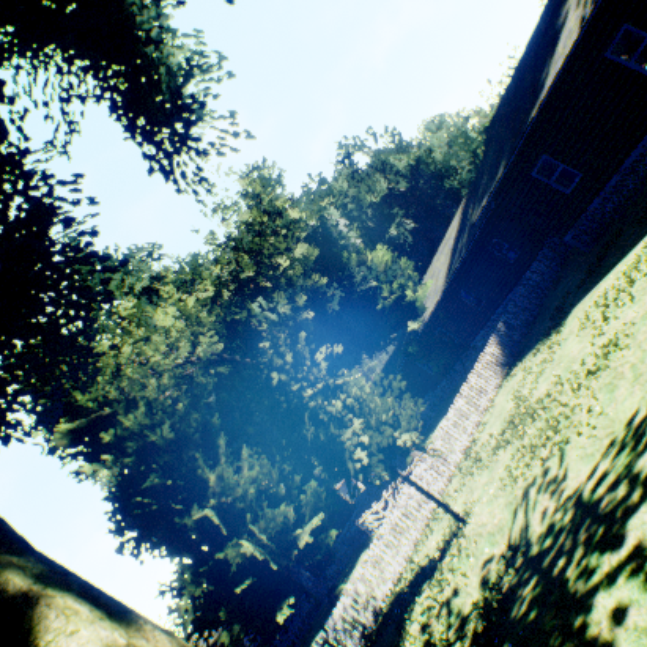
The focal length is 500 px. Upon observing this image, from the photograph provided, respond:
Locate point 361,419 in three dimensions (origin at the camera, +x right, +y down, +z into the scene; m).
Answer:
(0.96, 2.35, 12.89)

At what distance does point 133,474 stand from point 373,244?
26494 millimetres

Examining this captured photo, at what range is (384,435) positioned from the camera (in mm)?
13420

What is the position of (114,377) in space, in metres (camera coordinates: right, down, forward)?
(-12.74, 3.11, 31.49)

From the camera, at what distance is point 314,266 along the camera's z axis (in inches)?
1361

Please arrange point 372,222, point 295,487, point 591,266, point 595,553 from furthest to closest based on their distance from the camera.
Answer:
point 372,222 → point 295,487 → point 591,266 → point 595,553

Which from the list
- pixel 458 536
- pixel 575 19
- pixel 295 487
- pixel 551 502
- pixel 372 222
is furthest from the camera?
pixel 372 222

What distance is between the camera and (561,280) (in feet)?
73.0

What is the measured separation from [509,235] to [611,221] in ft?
24.9

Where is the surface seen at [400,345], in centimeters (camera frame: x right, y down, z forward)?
(668, 171, 4351)

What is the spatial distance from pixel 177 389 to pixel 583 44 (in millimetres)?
27090

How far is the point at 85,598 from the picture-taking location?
2252 mm

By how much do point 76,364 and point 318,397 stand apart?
7.39m

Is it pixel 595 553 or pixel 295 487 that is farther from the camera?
pixel 295 487

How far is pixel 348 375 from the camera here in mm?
14643

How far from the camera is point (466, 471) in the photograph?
16.7 meters

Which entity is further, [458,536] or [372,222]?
[372,222]

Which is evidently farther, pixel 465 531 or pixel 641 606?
pixel 465 531

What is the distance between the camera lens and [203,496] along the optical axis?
31.1 metres

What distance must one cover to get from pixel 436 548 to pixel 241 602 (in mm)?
17106

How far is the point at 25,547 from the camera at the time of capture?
2.40 metres

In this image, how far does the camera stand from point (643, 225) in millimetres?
14137

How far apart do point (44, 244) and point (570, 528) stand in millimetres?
14080
